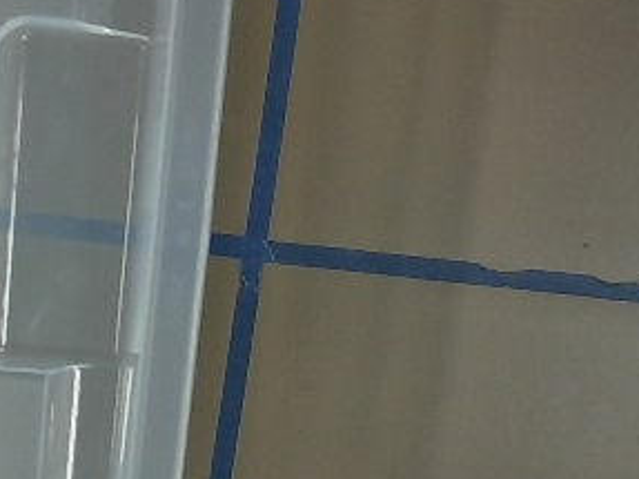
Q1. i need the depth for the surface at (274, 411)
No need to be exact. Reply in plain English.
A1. The distance from the camera to the surface at (274, 411) is 467 mm.

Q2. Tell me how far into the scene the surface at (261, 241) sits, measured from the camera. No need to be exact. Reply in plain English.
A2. Along the camera's viewing axis, the surface at (261, 241) is 449 mm out.

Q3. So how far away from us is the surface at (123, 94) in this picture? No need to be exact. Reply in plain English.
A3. The estimated depth of the surface at (123, 94) from the camera is 424 mm.

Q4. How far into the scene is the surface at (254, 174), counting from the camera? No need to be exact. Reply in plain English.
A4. In this image, the depth of the surface at (254, 174) is roughly 443 mm.

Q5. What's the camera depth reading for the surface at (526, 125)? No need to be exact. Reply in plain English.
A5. From where the picture was taken, the surface at (526, 125) is about 465 mm away.

